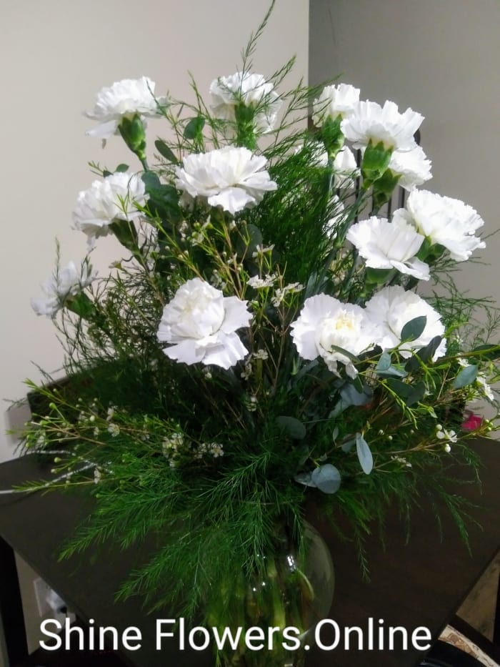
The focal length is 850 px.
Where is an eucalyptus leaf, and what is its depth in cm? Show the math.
Pixel: (364, 454)
Edge pixels: (358, 433), (369, 473)
Size in pixels = sqrt((369 - 358)^2 + (473 - 433)^2) = 41 px
Physical size: about 2.7 cm
Distance = focal length * physical size / size in pixels = 850 * 2.7 / 41 = 56.0 cm
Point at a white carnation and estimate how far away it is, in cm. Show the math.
Pixel: (226, 177)
Edge pixels: (176, 173), (276, 184)
Size in pixels = sqrt((276 - 176)^2 + (184 - 173)^2) = 101 px
Physical size: about 6.4 cm
Distance = focal length * physical size / size in pixels = 850 * 6.4 / 101 = 53.9 cm
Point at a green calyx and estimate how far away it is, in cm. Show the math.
Pixel: (133, 135)
Edge pixels: (126, 116), (142, 161)
Size in pixels = sqrt((142 - 126)^2 + (161 - 116)^2) = 48 px
Physical size: about 3.4 cm
Distance = focal length * physical size / size in pixels = 850 * 3.4 / 48 = 60.2 cm
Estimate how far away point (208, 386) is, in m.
0.61
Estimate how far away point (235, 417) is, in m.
0.61
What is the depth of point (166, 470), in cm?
60.9
